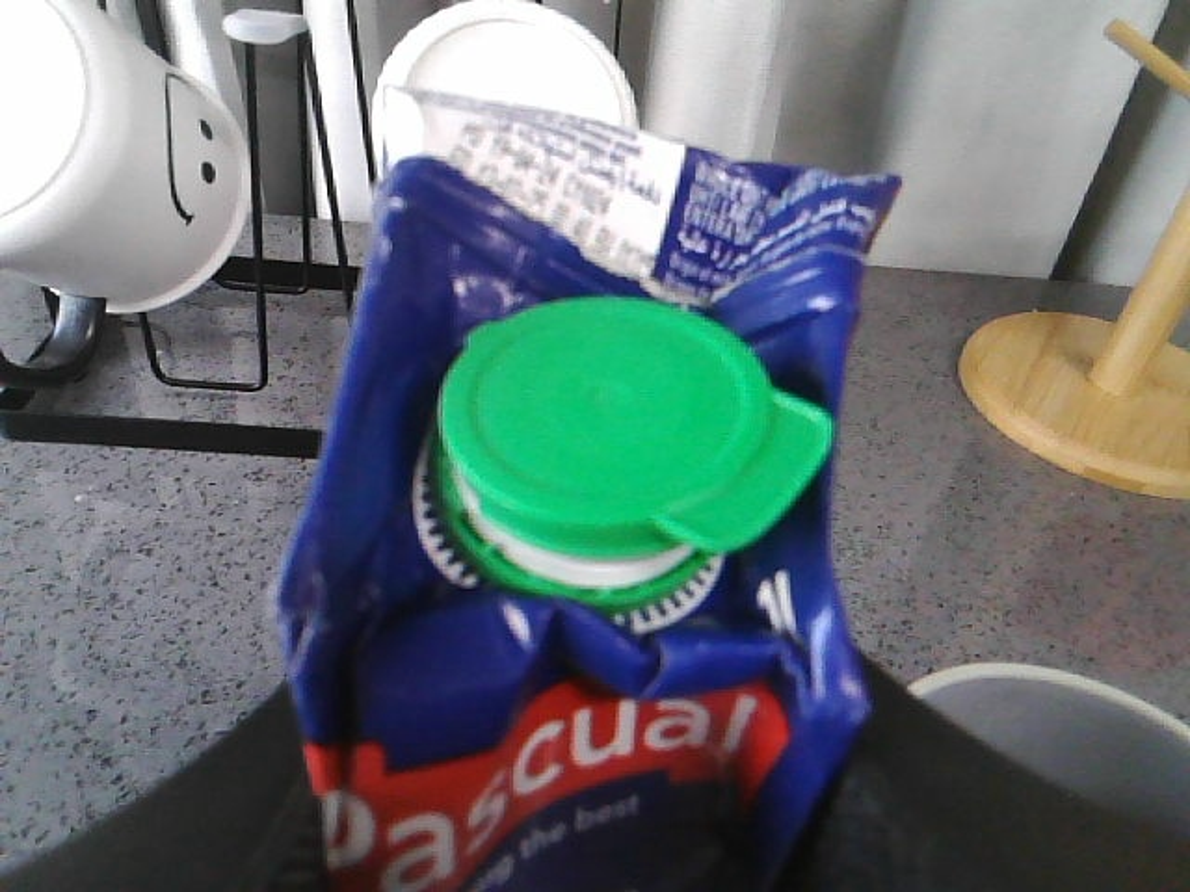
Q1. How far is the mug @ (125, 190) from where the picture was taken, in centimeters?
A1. About 25.7 cm from the camera.

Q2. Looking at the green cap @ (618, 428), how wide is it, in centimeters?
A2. My estimate is 3.2 cm.

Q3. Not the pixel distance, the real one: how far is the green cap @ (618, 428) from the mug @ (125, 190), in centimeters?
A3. 23.6 cm or so.

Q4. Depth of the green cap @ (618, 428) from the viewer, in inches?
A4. It's 2.9 in away.

